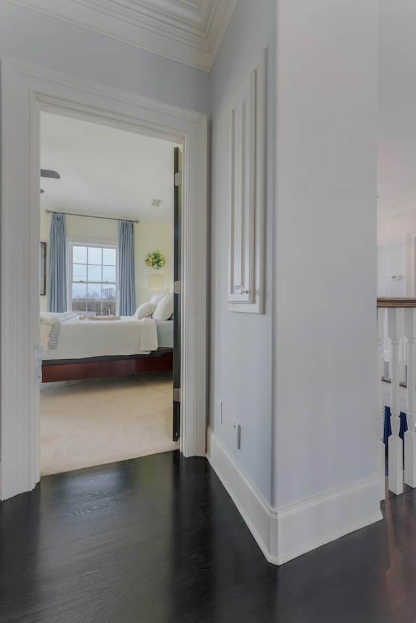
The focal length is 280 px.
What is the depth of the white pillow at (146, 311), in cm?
418.8
